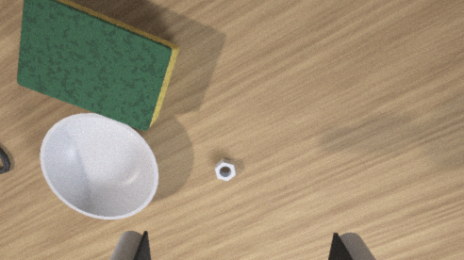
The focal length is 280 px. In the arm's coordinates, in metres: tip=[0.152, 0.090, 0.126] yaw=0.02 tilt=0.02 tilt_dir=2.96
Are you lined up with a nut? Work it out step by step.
Nut: pixel (224, 174)
Spot straight below the gripper: (233, 154)
Gap right in the image ≈ -0.007 m
Gap up in the image ≈ -0.018 m
Image right, in the arm's axes = (cos(yaw), sin(yaw)) = (cos(0.02), sin(0.02)) = (1.000, 0.020)
Image up, in the arm's axes = (-sin(yaw), cos(yaw)) = (-0.020, 1.000)
Move = gap right × image right + gap up × image up = -0.007 × (1.000, 0.020) + (-0.018) × (-0.020, 1.000) = (-0.007, -0.018) m
New position = tip + move = (0.152, 0.090) + (-0.007, -0.018) = (0.145, 0.072) m
Length of the move = √((-0.007)² + (-0.018)²) = 0.019 m
Lined up (within 0.02 m)? 0.019 < 0.02, so yes
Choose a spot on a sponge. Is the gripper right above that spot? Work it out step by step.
Sponge: pixel (92, 60)
Spot straight below the gripper: (233, 154)
Gap right in the image ≈ -0.094 m
Gap up in the image ≈ 0.080 m
Image right, in the arm's axes = (cos(yaw), sin(yaw)) = (cos(0.02), sin(0.02)) = (1.000, 0.020)
Image up, in the arm's axes = (-sin(yaw), cos(yaw)) = (-0.020, 1.000)
Move = gap right × image right + gap up × image up = -0.094 × (1.000, 0.020) + 0.080 × (-0.020, 1.000) = (-0.096, 0.078) m
New position = tip + move = (0.152, 0.090) + (-0.096, 0.078) = (0.056, 0.168) m
Length of the move = √((-0.096)² + 0.078²) = 0.124 m
Lined up (within 0.02 m)? 0.124 ≥ 0.02, so no
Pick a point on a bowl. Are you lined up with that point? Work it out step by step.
Bowl: pixel (99, 166)
Spot straight below the gripper: (233, 154)
Gap right in the image ≈ -0.119 m
Gap up in the image ≈ -0.012 m
Image right, in the arm's axes = (cos(yaw), sin(yaw)) = (cos(0.02), sin(0.02)) = (1.000, 0.020)
Image up, in the arm's axes = (-sin(yaw), cos(yaw)) = (-0.020, 1.000)
Move = gap right × image right + gap up × image up = -0.119 × (1.000, 0.020) + (-0.012) × (-0.020, 1.000) = (-0.119, -0.014) m
New position = tip + move = (0.152, 0.090) + (-0.119, -0.014) = (0.033, 0.076) m
Length of the move = √((-0.119)² + (-0.014)²) = 0.120 m
Lined up (within 0.02 m)? 0.120 ≥ 0.02, so no
